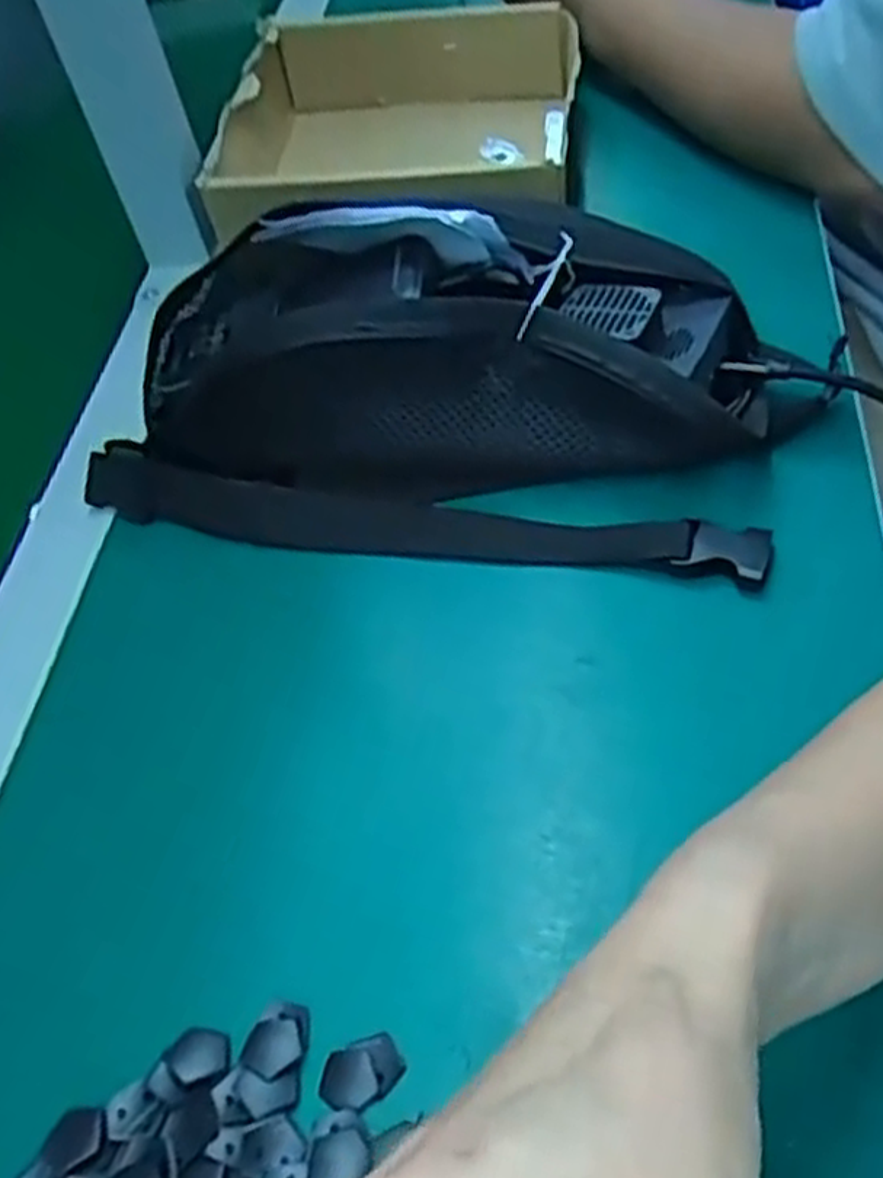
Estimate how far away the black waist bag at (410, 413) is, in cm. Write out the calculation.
Endpoints: (149, 355), (824, 408)
Real span: about 30.8 cm
Apparent span = sqrt((824 - 149)^2 + (408 - 355)^2) = 677 px
Focal length: about 1010 px
Distance from the camera = focal length * real span / apparent span = 1010 * 30.8 / 677 = 45.9 cm
